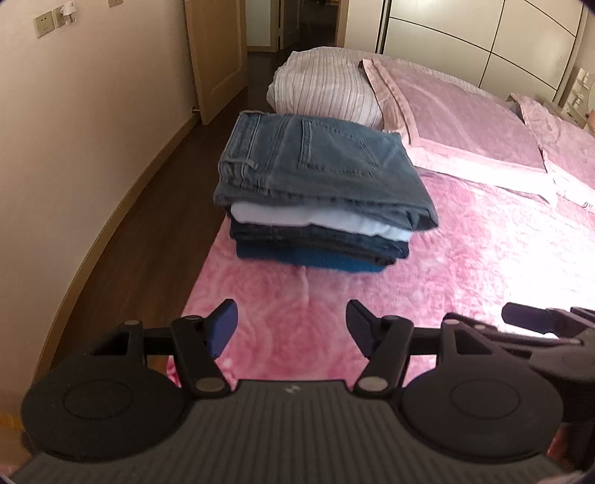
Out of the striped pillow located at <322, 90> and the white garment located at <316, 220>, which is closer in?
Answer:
the white garment
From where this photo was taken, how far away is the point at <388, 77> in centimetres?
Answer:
approximately 71.2 centimetres
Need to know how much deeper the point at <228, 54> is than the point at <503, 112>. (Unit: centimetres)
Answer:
approximately 89.5 centimetres
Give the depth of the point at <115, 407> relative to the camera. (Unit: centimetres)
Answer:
approximately 4.4 centimetres
